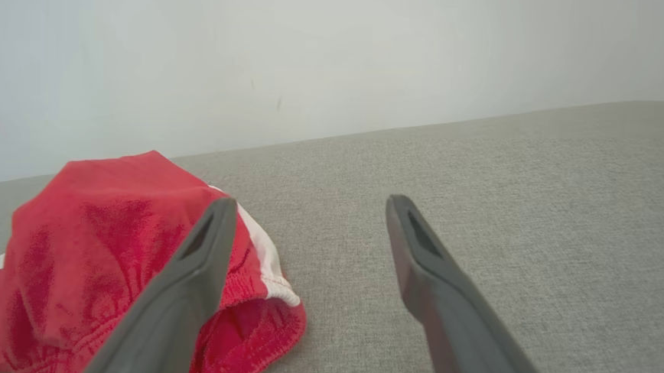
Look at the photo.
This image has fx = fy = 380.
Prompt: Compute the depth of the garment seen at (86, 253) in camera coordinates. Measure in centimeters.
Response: It's 16 centimeters away.

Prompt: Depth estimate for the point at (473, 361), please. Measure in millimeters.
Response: Maybe 64 millimeters.

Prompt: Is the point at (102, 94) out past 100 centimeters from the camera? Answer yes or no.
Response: no

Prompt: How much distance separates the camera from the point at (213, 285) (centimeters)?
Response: Estimated at 9 centimeters.

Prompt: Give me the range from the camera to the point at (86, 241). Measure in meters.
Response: Roughly 0.16 meters.

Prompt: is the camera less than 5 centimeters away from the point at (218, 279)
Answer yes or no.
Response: no

